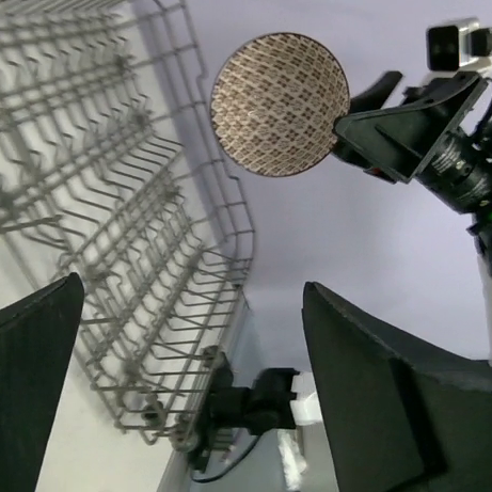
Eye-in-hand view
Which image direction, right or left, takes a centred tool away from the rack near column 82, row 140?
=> Right
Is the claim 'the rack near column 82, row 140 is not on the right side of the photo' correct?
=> Yes
